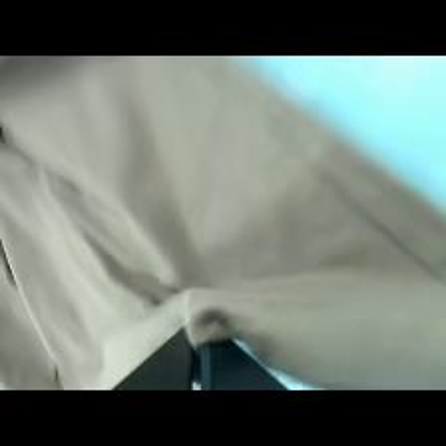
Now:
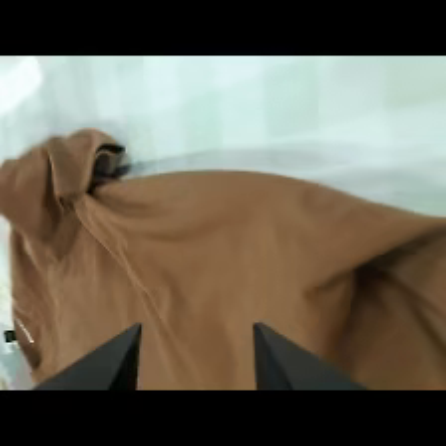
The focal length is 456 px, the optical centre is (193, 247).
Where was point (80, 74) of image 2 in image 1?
out of view
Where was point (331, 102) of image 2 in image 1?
out of view
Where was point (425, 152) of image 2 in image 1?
out of view
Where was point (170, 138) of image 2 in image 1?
out of view
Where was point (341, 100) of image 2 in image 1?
out of view
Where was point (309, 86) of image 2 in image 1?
out of view
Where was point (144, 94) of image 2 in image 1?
out of view
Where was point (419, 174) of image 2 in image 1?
out of view
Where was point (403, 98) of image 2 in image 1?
out of view
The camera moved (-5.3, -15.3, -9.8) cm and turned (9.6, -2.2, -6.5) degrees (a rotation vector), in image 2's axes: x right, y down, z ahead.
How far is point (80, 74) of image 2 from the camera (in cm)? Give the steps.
Same point in image 1: out of view, so can't triangulate
Depth ≈ 44.3 cm
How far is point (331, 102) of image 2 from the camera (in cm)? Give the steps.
Same point in image 1: out of view, so can't triangulate
Depth ≈ 25.5 cm
